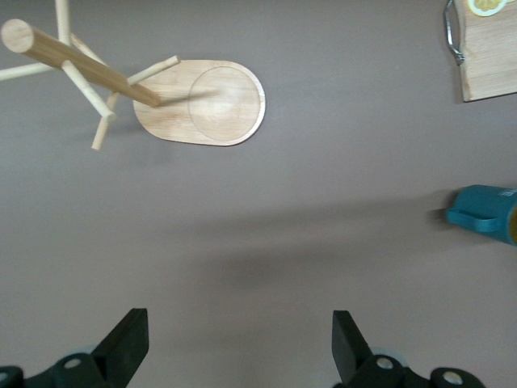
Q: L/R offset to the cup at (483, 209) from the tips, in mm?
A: 328 mm right.
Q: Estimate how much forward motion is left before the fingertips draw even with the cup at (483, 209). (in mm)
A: 283 mm.
